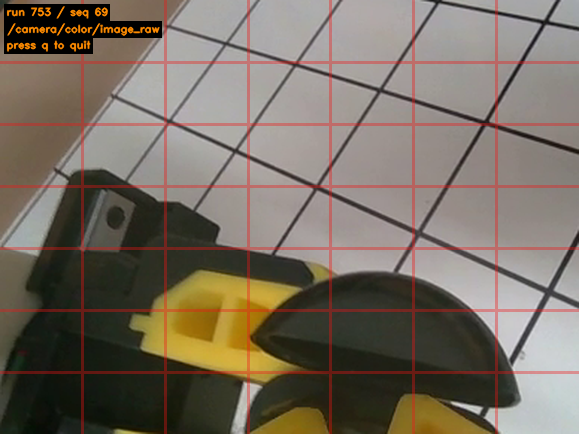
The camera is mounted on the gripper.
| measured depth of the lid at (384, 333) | 10 centimetres |
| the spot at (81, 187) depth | 16 centimetres |
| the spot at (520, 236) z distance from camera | 38 centimetres |
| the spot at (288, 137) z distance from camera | 52 centimetres |
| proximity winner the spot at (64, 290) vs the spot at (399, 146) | The spot at (64, 290) |
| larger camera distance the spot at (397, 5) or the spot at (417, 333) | The spot at (397, 5) |
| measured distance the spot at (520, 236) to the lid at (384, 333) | 32 centimetres |
